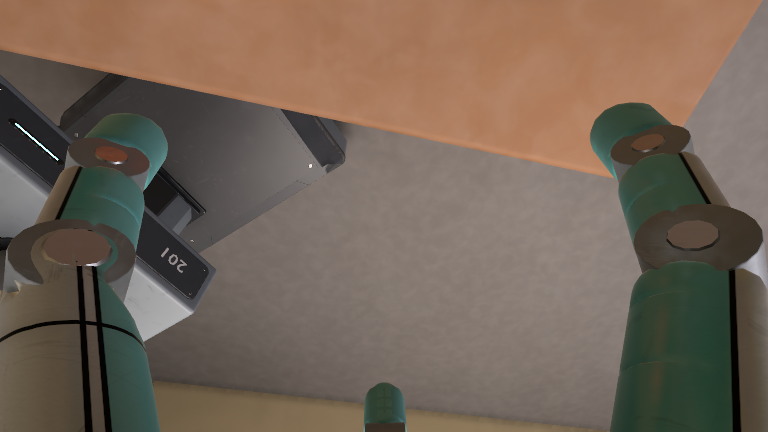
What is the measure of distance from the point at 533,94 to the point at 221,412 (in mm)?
1825

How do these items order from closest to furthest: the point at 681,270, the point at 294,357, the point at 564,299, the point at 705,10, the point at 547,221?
the point at 681,270 → the point at 705,10 → the point at 547,221 → the point at 564,299 → the point at 294,357

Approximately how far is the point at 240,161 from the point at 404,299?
0.854 m

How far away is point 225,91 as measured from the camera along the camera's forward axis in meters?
0.329

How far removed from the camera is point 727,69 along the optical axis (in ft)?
3.565

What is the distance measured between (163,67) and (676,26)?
1.394ft

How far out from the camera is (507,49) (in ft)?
1.042

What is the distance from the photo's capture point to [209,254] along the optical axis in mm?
1362

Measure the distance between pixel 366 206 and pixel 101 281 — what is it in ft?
3.997

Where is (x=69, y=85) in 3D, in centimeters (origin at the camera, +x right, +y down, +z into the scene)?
(-87.5, -36.3, 106.0)

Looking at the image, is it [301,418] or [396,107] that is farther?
[301,418]

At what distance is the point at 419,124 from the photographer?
13.70 inches

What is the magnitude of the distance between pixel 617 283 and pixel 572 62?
1.437m

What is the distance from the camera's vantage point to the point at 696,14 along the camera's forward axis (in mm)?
308

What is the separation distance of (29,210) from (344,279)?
1.119 meters

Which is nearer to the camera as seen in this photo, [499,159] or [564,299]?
[499,159]

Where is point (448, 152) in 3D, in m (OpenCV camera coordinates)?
(0.202, -0.199, 1.191)

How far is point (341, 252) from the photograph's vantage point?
137.4cm

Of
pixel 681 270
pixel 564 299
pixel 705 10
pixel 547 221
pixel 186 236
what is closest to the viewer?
pixel 681 270

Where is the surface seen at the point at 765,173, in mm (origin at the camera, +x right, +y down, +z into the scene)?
(1262, -141, 1259)

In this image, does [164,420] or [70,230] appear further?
[164,420]

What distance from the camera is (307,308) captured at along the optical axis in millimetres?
1507

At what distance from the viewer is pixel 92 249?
67mm
